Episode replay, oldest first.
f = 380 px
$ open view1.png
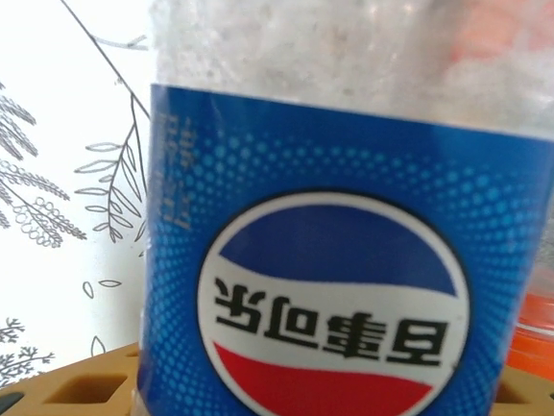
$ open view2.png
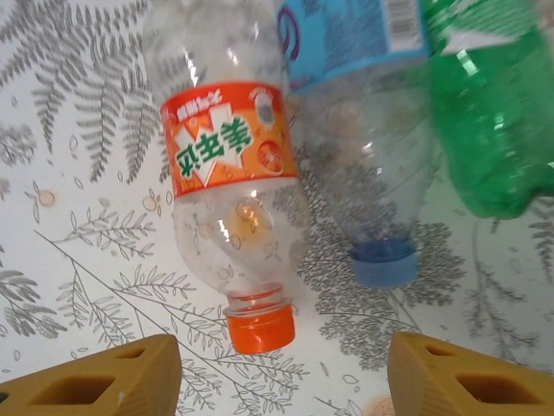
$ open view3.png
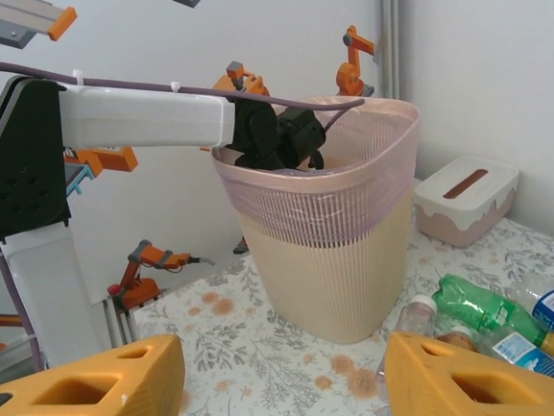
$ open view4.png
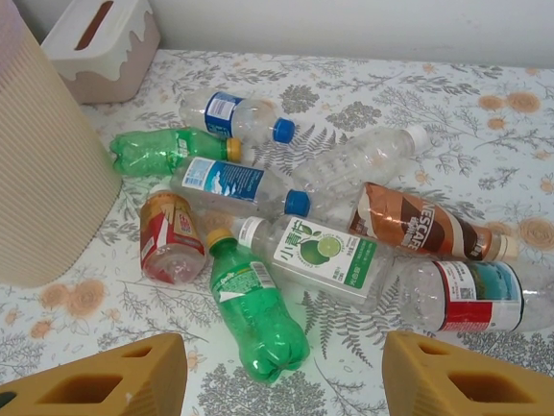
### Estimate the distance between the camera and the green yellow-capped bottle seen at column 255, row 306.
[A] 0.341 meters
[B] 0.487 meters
[A] 0.341 meters

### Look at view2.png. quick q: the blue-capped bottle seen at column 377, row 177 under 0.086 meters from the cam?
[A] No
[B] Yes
[A] No

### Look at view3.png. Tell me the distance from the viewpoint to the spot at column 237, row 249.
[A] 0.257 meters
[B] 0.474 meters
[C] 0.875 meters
[C] 0.875 meters

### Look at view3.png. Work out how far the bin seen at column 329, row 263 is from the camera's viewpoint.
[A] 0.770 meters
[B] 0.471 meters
[B] 0.471 meters

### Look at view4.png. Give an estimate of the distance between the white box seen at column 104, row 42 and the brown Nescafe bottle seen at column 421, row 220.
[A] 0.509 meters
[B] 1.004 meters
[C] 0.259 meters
[A] 0.509 meters

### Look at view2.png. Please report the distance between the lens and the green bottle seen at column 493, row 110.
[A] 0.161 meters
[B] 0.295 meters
[A] 0.161 meters

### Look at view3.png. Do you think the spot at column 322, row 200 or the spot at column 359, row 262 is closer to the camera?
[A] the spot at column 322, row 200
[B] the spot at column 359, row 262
[A] the spot at column 322, row 200

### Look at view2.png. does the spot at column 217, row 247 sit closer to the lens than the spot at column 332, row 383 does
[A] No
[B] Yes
[B] Yes

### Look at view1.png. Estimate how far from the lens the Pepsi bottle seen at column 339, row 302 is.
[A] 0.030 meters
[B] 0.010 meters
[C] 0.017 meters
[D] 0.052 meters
[D] 0.052 meters

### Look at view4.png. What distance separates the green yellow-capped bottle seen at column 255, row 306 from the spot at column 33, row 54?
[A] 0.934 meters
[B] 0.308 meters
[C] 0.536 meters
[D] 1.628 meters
[B] 0.308 meters

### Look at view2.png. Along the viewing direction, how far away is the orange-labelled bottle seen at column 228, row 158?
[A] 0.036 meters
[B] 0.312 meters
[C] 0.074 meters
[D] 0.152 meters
[D] 0.152 meters

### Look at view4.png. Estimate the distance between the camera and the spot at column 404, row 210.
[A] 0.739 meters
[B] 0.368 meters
[B] 0.368 meters

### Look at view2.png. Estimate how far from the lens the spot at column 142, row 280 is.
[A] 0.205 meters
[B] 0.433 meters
[A] 0.205 meters

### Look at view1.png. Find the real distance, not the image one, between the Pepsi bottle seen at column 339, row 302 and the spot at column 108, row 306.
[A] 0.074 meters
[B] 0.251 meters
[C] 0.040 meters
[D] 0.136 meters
[A] 0.074 meters

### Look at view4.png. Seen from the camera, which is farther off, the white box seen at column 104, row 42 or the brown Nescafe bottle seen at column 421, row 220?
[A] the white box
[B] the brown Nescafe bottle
[A] the white box

